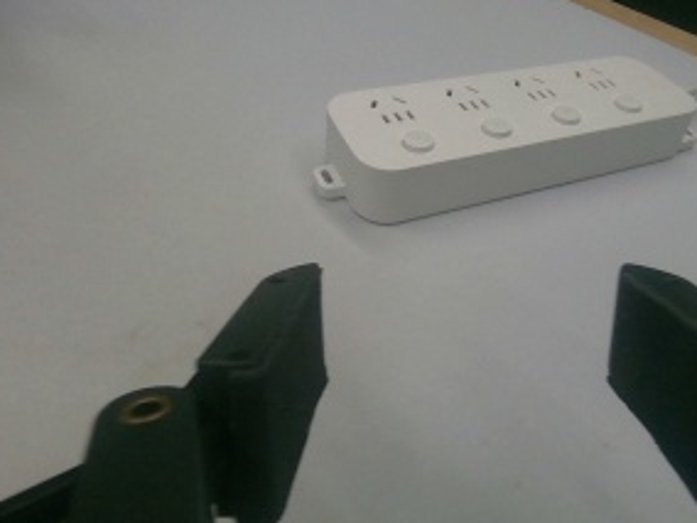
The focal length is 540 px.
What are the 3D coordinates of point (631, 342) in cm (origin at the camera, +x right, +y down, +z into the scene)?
(4.9, 1.4, 8.7)

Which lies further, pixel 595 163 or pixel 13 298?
pixel 595 163

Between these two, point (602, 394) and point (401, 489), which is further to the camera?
point (602, 394)

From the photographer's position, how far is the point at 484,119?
10.07 inches

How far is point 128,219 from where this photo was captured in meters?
0.247

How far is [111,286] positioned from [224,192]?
68mm

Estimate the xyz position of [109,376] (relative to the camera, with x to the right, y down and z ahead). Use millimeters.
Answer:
(-81, 39, 191)

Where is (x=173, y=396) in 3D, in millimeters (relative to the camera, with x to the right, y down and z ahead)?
(-22, 17, 69)

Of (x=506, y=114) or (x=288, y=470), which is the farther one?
(x=506, y=114)

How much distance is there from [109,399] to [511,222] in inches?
7.23

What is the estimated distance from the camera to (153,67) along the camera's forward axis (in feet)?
1.127

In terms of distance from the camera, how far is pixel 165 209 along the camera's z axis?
0.827 feet

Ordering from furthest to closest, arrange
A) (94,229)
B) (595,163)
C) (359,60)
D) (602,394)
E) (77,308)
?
1. (359,60)
2. (595,163)
3. (94,229)
4. (77,308)
5. (602,394)

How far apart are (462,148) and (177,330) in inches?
5.56

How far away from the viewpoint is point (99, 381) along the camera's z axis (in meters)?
0.190

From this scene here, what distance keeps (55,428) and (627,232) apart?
0.818ft

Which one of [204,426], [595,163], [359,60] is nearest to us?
[204,426]

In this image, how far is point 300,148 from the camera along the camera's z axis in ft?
0.949

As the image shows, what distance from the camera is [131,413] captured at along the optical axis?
0.223ft

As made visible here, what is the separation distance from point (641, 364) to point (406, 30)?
366mm

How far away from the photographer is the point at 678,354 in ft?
0.248

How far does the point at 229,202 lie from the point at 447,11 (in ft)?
0.920

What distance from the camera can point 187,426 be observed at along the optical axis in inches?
2.51
